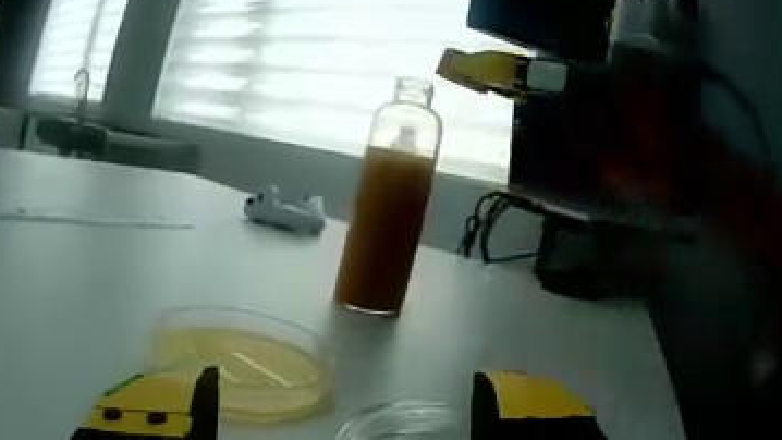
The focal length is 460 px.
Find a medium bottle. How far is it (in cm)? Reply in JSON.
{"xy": [401, 151], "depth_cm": 40.7}
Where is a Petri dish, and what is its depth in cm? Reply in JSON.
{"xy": [271, 360], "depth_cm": 25.9}
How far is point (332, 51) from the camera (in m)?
1.724
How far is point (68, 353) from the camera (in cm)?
21.5
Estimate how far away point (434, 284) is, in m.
0.578
